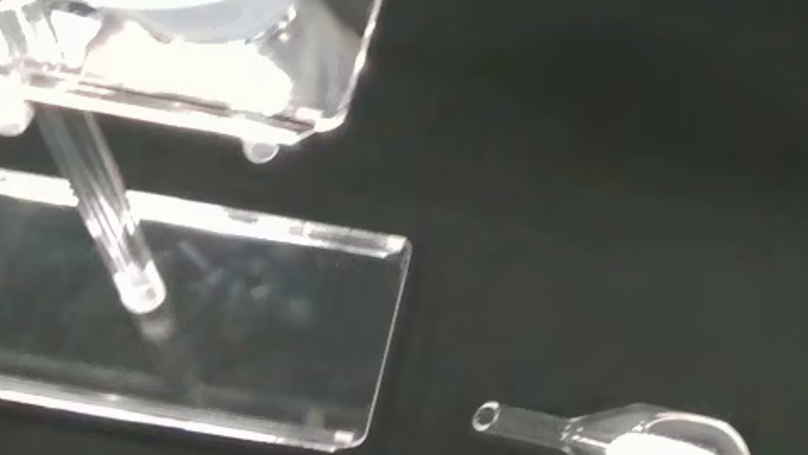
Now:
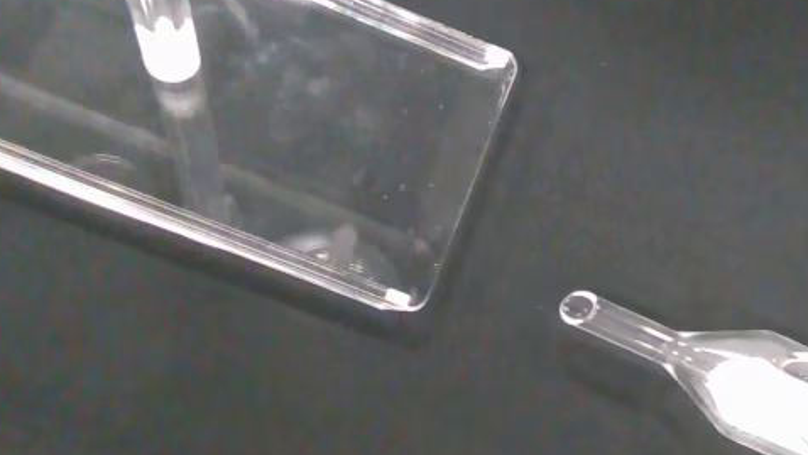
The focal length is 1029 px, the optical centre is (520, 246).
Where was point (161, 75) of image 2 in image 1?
[137, 308]
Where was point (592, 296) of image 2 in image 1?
[494, 405]
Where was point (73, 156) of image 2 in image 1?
[76, 381]
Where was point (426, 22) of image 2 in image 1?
[335, 230]
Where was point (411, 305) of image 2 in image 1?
[354, 441]
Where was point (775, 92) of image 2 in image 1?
[617, 226]
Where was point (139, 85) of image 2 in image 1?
[121, 321]
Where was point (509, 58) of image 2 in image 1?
[404, 242]
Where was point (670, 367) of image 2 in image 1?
[568, 450]
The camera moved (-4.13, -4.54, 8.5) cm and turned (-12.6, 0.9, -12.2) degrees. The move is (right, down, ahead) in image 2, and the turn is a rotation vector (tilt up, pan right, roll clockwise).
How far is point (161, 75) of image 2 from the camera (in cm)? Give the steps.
Same point in image 1: (137, 308)
Lens distortion: small
Corrected for the turn = (137, 308) rotated by (12.6, -0.9, 12.2) degrees = (131, -5)
Parallax in y = -5 - 75 = -80 px
Pixels from centre = -5 - 246 = -251 px
Depth = (focal length * move down - pixels from centre * move ahead) / parallax = (1029 * (-4.54) - (-251) * 8.5) / (-80) = (-4671.66 - (-2133.5)) / (-80) = -2538.16 / (-80) = 31.7 cm
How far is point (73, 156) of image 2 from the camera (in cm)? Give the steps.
Same point in image 1: (76, 381)
Lens distortion: small
Corrected for the turn = (76, 381) rotated by (12.6, -0.9, 12.2) degrees = (60, 56)
Parallax in y = 56 - 156 = -100 px
Pixels from centre = 56 - 246 = -190 px
Depth = (focal length * move down - pixels from centre * move ahead) / parallax = (1029 * (-4.54) - (-190) * 8.5) / (-100) = (-4671.66 - (-1615)) / (-100) = -3056.66 / (-100) = 30.6 cm
